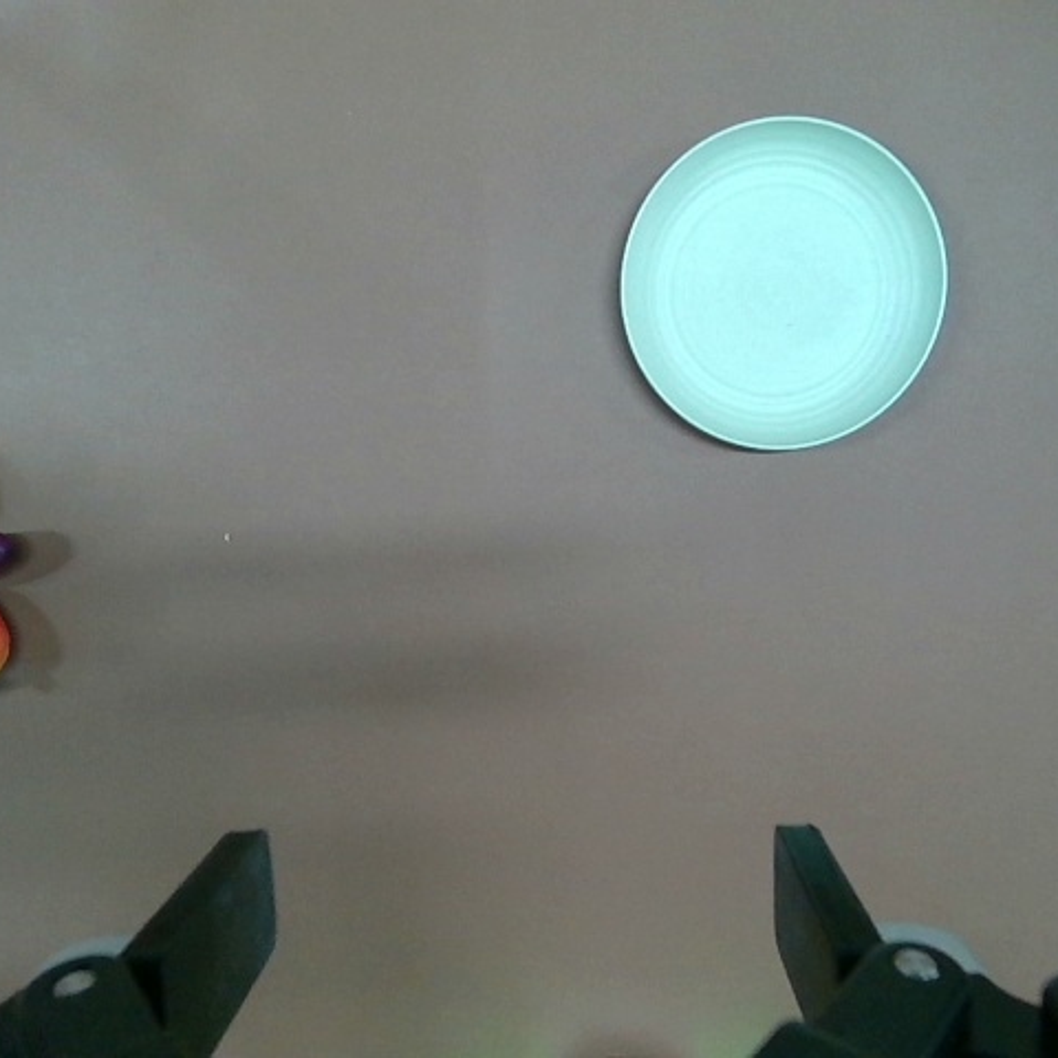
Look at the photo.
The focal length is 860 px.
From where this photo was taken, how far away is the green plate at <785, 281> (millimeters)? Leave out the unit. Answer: 604
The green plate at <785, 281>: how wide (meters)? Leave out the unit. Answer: 0.227
